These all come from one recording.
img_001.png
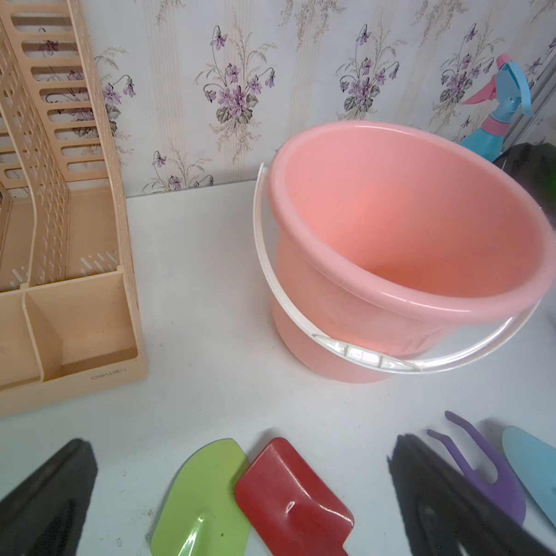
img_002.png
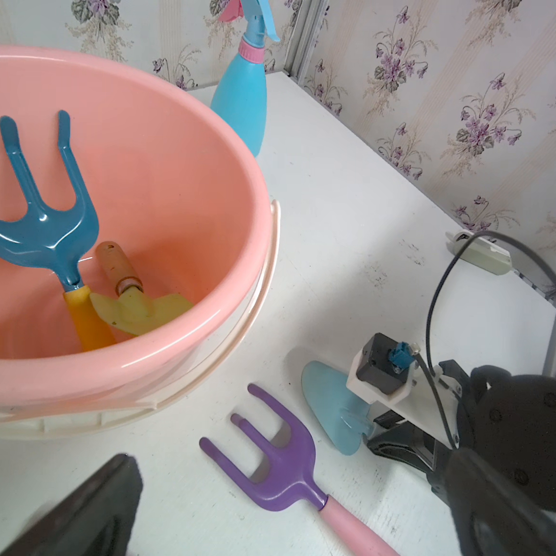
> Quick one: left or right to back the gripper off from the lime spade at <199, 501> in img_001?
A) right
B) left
A
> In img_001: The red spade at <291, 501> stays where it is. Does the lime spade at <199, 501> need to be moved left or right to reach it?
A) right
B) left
A
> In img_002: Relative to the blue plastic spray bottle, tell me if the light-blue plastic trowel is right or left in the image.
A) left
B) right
B
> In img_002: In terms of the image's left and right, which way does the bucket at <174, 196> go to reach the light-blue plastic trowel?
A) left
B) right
B
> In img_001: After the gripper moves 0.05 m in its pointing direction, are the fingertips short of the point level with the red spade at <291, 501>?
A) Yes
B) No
A
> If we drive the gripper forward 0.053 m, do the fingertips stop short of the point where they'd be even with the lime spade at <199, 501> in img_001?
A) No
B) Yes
B
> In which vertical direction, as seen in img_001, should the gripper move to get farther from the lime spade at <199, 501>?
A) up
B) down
A
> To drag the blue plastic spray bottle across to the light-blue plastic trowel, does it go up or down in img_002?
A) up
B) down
B
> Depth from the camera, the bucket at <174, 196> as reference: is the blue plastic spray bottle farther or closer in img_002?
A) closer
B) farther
B
